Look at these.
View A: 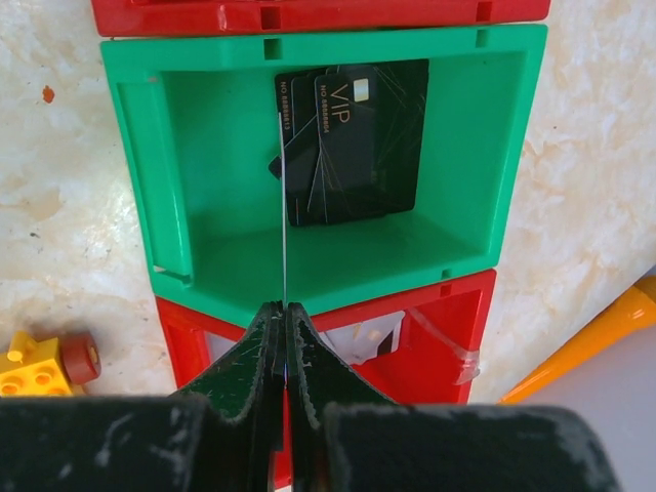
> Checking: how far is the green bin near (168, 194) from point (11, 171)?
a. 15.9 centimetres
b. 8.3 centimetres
b. 8.3 centimetres
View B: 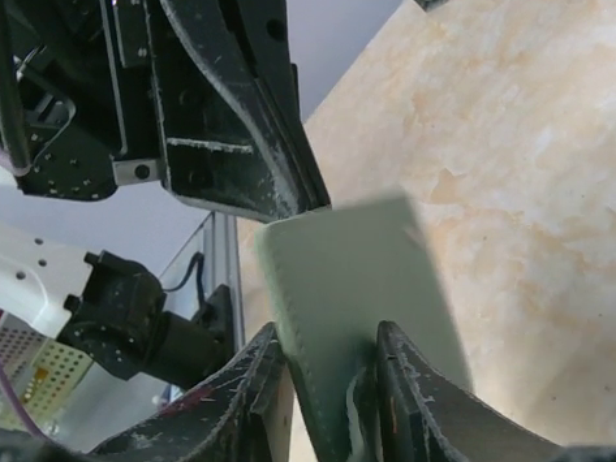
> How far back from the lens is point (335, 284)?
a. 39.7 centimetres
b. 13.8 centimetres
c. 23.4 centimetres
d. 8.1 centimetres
b. 13.8 centimetres
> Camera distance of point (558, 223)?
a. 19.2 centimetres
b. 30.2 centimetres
b. 30.2 centimetres
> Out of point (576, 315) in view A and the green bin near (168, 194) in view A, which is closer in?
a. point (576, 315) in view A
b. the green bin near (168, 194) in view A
b. the green bin near (168, 194) in view A
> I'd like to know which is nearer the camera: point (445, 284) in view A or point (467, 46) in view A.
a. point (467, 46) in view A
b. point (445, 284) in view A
a. point (467, 46) in view A
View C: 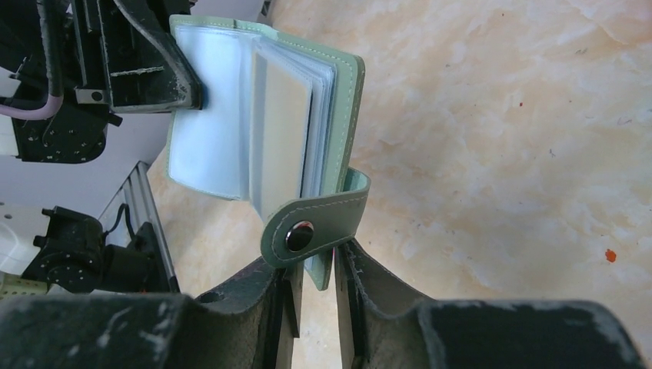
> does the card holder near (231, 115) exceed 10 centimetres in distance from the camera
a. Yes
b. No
a. Yes
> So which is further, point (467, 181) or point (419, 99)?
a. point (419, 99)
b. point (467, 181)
a. point (419, 99)
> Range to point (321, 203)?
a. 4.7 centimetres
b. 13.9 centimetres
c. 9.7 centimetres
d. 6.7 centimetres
c. 9.7 centimetres
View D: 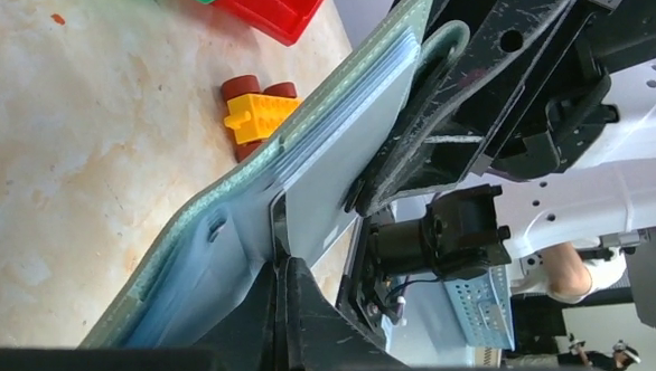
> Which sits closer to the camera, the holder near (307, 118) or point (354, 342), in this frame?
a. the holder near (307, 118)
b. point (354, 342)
b. point (354, 342)
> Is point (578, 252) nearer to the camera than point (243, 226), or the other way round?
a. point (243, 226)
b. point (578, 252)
a. point (243, 226)
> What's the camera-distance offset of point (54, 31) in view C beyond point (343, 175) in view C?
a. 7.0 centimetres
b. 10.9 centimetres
b. 10.9 centimetres
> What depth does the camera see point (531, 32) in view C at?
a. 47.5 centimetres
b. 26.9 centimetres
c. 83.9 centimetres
b. 26.9 centimetres
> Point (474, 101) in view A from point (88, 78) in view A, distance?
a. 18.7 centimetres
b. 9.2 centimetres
a. 18.7 centimetres
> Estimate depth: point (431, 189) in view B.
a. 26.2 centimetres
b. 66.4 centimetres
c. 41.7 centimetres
c. 41.7 centimetres
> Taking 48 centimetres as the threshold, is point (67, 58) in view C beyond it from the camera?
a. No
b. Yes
a. No
